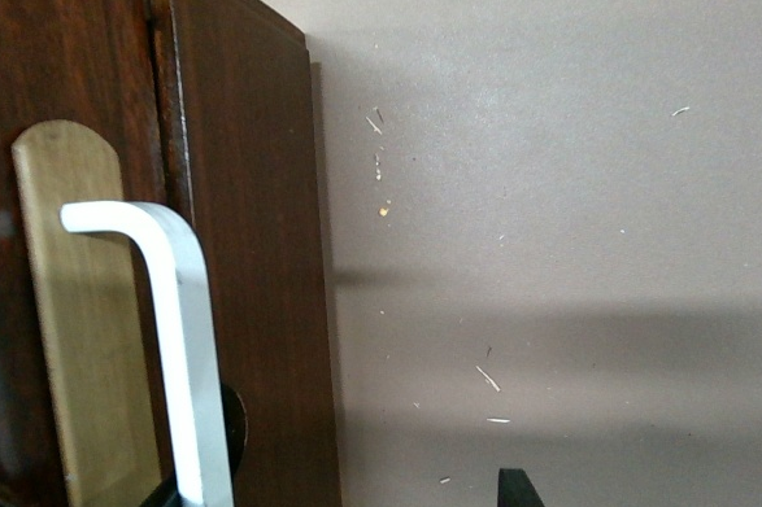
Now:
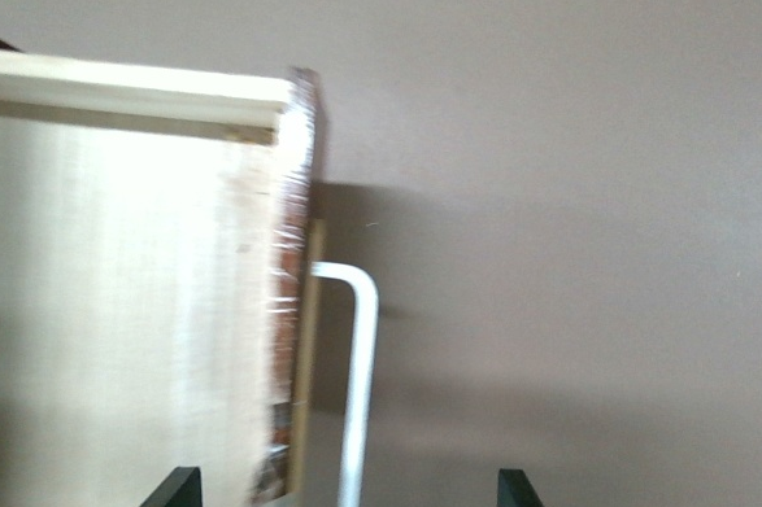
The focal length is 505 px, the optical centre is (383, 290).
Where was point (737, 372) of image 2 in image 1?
out of view
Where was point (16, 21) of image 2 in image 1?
out of view
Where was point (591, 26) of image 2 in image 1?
out of view
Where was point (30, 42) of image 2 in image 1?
out of view
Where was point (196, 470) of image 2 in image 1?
on the gripper
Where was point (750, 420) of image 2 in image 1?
out of view
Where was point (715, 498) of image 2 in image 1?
out of view
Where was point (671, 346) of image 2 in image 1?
out of view
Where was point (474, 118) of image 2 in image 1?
out of view
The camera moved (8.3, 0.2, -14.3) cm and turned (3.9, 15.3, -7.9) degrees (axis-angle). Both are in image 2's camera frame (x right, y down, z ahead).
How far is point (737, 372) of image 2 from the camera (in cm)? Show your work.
In image 1: out of view, so can't triangulate
Depth by eye ≈ 37.7 cm
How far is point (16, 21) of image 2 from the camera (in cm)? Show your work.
In image 1: out of view, so can't triangulate
Depth by eye ≈ 39.6 cm
